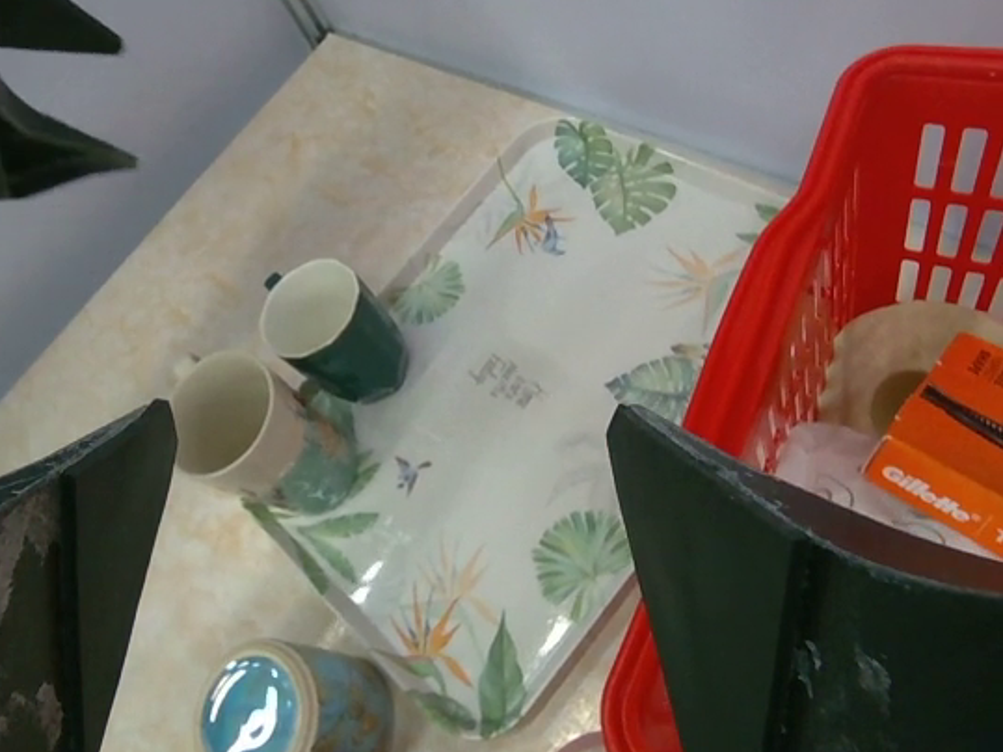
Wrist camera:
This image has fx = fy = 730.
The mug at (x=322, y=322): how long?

0.129m

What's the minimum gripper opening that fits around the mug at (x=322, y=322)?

0.077m

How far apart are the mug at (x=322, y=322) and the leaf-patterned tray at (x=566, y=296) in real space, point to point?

0.198m

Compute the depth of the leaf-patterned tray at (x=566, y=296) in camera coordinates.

0.588m

